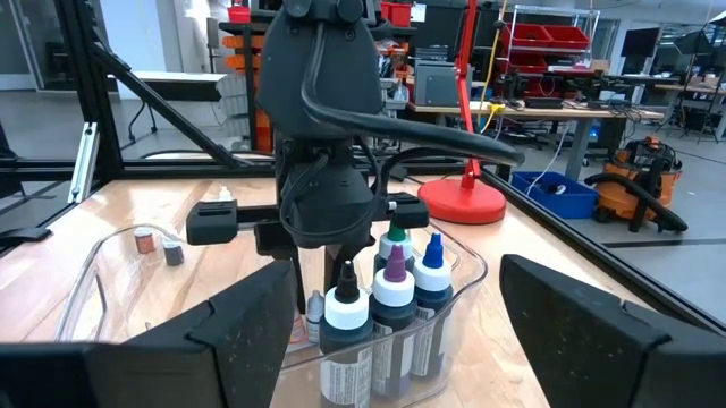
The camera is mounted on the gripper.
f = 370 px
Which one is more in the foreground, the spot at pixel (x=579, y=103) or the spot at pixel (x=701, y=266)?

the spot at pixel (x=701, y=266)

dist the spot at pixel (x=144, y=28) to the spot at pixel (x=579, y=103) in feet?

14.9 feet

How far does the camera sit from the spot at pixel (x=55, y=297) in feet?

1.2 feet

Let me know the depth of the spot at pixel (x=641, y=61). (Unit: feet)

11.8 feet

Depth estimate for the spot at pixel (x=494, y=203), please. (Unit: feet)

1.9 feet

